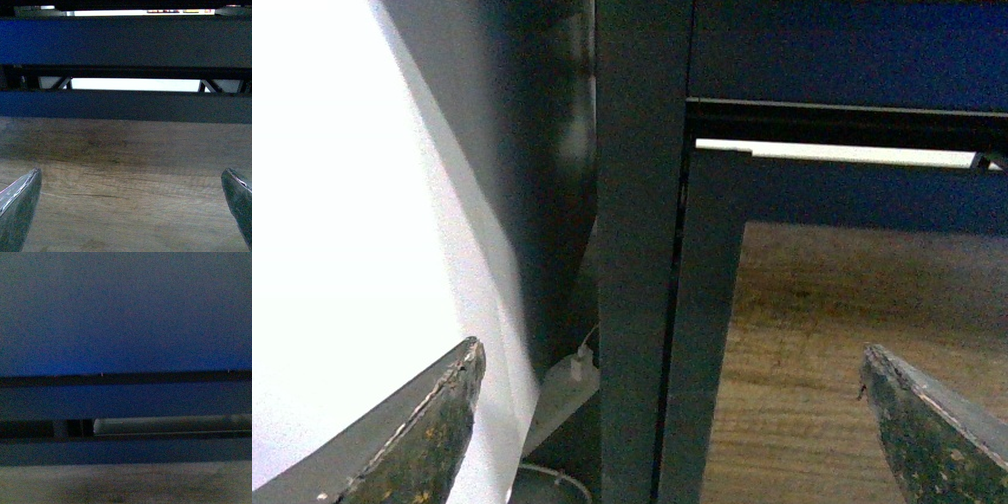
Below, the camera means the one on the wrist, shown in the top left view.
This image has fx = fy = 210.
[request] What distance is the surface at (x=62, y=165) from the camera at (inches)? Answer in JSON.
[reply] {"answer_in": 10.1}
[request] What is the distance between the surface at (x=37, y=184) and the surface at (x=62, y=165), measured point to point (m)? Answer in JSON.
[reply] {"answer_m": 0.169}
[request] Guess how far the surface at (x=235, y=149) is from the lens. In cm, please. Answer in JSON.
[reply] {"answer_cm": 22.6}
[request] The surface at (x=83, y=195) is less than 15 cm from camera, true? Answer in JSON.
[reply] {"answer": false}
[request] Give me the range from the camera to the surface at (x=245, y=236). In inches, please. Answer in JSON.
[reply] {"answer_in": 3.4}
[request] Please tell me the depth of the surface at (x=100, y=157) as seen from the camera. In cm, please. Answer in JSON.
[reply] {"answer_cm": 24.7}
